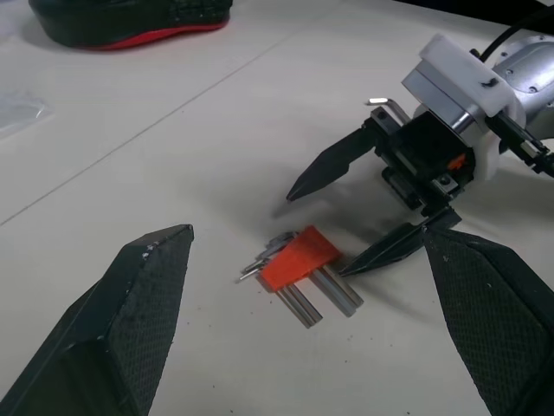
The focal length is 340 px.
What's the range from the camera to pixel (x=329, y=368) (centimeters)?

I'd say 18.0 centimeters.

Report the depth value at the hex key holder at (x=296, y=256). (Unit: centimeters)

22.3 centimeters.

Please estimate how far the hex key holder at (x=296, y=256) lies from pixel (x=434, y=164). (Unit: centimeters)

Around 10.0 centimeters, point to point.

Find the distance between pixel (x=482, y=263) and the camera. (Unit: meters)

It's roughly 0.073 meters from the lens.

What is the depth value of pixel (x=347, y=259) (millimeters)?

229 millimeters, roughly.

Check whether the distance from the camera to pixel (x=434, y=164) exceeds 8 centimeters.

Yes.

